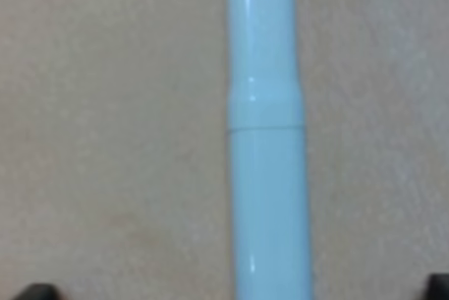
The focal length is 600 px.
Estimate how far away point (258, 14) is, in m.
0.117
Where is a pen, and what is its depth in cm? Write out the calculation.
Position in the image: (268, 179)
Opposite edges: (230, 176), (305, 172)
Size in pixels = sqrt((305 - 230)**2 + (176 - 172)**2) = 75 px
Physical size ~ 1.5 cm
Distance from the camera = focal length * physical size / size in pixels = 600 * 1.5 / 75 = 12.0 cm
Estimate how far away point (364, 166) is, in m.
0.124
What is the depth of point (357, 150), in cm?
12.4
